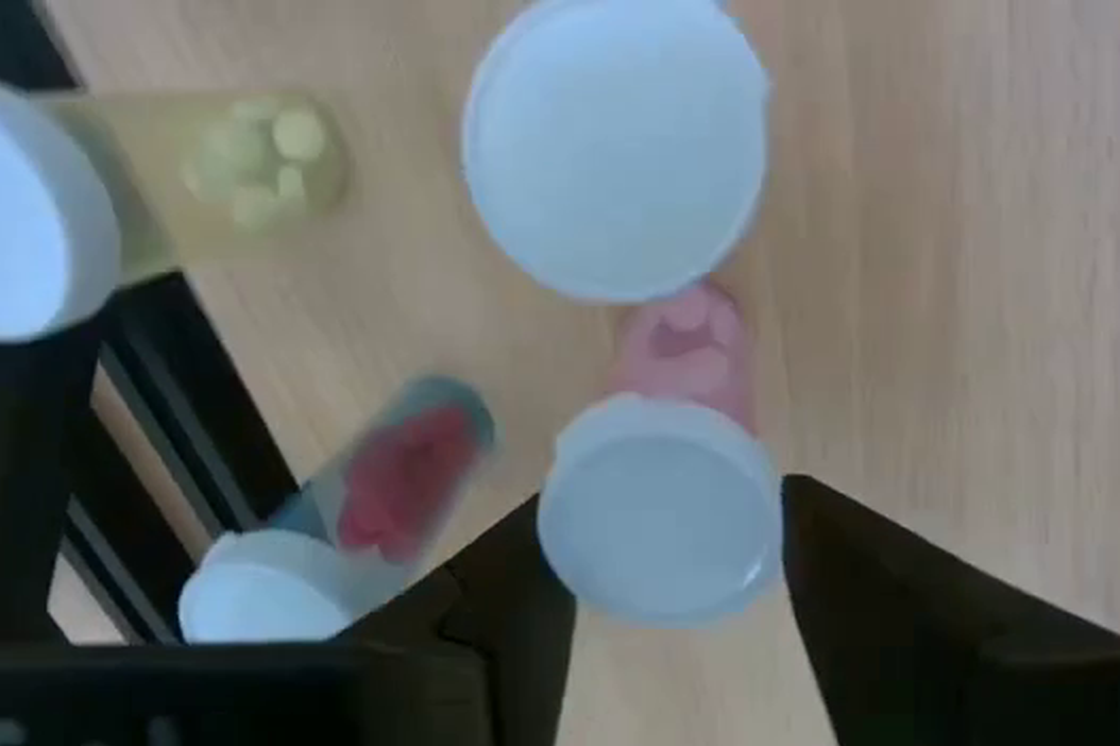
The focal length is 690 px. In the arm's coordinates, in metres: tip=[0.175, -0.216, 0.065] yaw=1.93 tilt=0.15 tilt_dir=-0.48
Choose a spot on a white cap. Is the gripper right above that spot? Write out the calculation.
White cap: pixel (615, 149)
Going straight down, the gripper lands at: (683, 421)
Error right in the image: about -0.006 m
Error up in the image: about 0.058 m
Image right, in the arm's axes = (cos(yaw), sin(yaw)) = (cos(1.93), sin(1.93)) = (-0.352, 0.936)
Image up, in the arm's axes = (-sin(yaw), cos(yaw)) = (-0.936, -0.352)
Move = error right * image right + error up * image up = -0.006 * (-0.352, 0.936) + 0.058 * (-0.936, -0.352) = (-0.052, -0.026) m
Goal = tip + move = (0.175, -0.216) + (-0.052, -0.026) = (0.123, -0.242) m
Distance to move = sqrt((-0.052)^2 + (-0.026)^2) = 0.058 m
Lined up (within 0.02 m)? 0.058 >= 0.02, so no
